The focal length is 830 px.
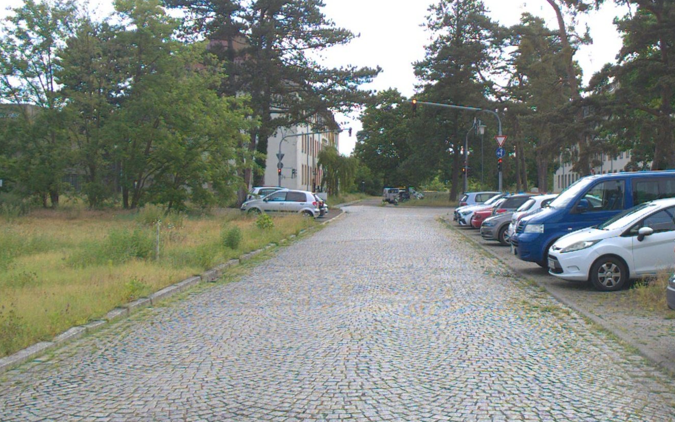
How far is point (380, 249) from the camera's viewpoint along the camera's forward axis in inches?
862

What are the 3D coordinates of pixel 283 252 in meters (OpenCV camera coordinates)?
(-1.43, 1.05, 22.38)

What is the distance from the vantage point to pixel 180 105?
36.9 m

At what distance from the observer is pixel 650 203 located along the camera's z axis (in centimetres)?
1432

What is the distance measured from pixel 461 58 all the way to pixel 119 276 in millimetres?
67545

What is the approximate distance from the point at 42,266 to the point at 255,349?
8033 mm

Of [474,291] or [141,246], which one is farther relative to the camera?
[141,246]

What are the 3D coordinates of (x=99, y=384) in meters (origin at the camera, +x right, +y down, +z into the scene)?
(-1.94, 1.36, 7.01)

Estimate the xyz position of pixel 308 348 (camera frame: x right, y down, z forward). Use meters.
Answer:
(-0.28, 1.28, 8.18)

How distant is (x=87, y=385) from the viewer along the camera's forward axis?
7.07 meters

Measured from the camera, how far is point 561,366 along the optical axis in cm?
745

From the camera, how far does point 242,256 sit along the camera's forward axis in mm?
19464

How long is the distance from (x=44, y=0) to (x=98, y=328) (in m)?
31.5

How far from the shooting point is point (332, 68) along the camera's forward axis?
208 feet

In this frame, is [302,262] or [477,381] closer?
[477,381]

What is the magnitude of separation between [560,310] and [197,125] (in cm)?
2983

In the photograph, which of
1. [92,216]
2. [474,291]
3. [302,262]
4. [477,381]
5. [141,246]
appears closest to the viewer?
[477,381]

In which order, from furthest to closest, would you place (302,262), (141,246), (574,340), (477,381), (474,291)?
1. (302,262)
2. (141,246)
3. (474,291)
4. (574,340)
5. (477,381)

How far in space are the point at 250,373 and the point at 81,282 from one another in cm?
726

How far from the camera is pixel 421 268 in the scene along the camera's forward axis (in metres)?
17.1

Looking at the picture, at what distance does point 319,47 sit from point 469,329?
53.0m

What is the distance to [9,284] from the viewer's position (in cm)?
1303

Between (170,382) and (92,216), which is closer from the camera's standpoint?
(170,382)
